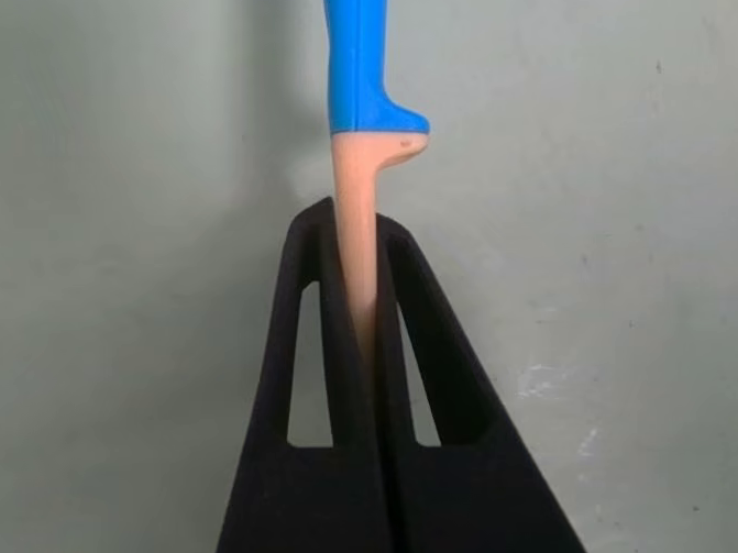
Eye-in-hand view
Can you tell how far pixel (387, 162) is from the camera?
4.0 in
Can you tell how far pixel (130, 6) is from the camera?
5.3 in
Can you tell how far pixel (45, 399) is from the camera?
5.2 in
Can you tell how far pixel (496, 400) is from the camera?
3.3 in
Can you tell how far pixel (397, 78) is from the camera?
5.5 in
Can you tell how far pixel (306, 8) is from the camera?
5.4 in
